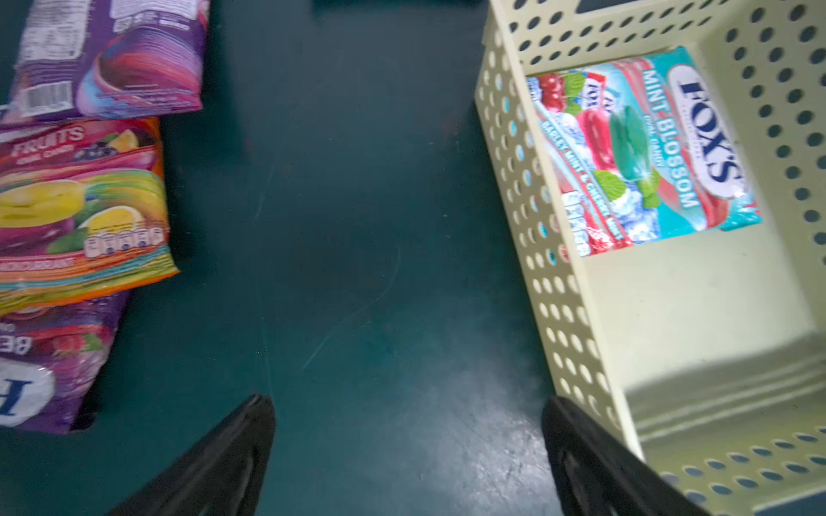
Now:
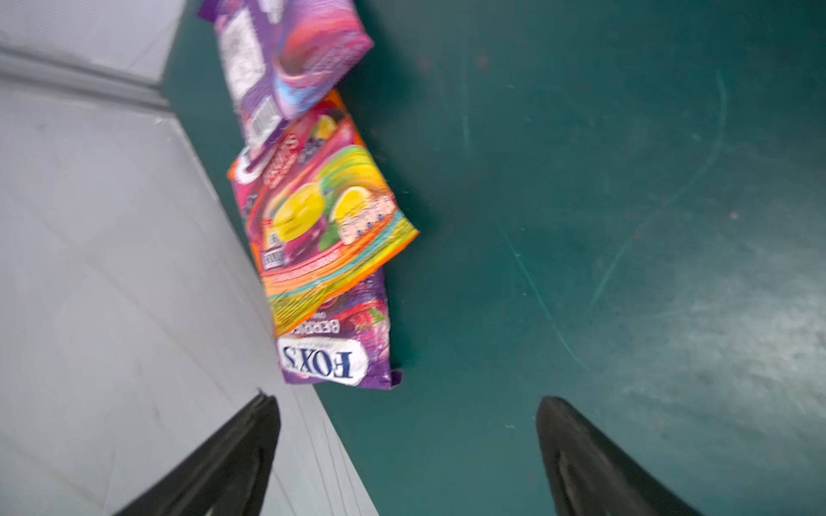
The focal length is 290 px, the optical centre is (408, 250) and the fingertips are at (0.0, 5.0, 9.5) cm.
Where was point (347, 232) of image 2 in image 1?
[94, 245]
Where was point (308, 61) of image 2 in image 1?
[131, 83]
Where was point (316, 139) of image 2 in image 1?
[108, 146]
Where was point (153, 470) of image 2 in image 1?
out of view
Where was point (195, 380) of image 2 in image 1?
out of view
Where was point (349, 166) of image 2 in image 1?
[133, 187]
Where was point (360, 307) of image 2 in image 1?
[73, 329]
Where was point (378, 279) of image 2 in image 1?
[115, 304]
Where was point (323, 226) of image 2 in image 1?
[65, 229]
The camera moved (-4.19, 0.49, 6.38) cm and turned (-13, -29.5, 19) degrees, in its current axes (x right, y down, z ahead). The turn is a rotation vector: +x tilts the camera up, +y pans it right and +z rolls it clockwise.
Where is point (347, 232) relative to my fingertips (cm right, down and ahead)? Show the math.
Same point in image 1: (94, 245)
Lens distortion: small
Corrected for the turn = (94, 245) rotated by (13, 29.5, -19) degrees = (315, 242)
Parallax in x = 315 - 347 = -32 px
Pixels from centre = 315 - 408 = -93 px
Depth = (focal length * move right - pixels from centre * move ahead) / parallax = (290 * (-4.19) - (-93) * 6.38) / (-32) = (-1215.1 - (-593.34)) / (-32) = -621.76 / (-32) = 19.4 cm
Right of the camera = (x - centre x) * depth / focal length = (347 - 408) * 19.4 / 290 = -4.1 cm
Down from the camera = (y - centre y) * depth / focal length = (232 - 250) * 19.4 / 290 = -1.2 cm
Offset = (right, down, depth) - fingertips = (-4.1, -1.2, 19.4) - (0.0, 5.0, 9.5) = (-4.1, -6.2, 9.9) cm
Between the fingers? no
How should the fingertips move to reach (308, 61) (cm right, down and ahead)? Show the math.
Same point in image 1: (131, 83)
Lens distortion: small
Corrected for the turn = (131, 83) rotated by (13, 29.5, -19) degrees = (282, 116)
Parallax in y = 116 - 61 = 55 px
Pixels from centre = 116 - 250 = -134 px
Depth = (focal length * move down - pixels from centre * move ahead) / parallax = (290 * 0.49 - (-134) * 6.38) / 55 = (142.1 - (-854.92)) / 55 = 997.02 / 55 = 18.1 cm
Right of the camera ~ -6.2 cm
Down from the camera ~ -11.1 cm
Offset = (right, down, depth) - fingertips = (-6.2, -11.1, 18.1) - (0.0, 5.0, 9.5) = (-6.2, -16.1, 8.6) cm
Between the fingers? no
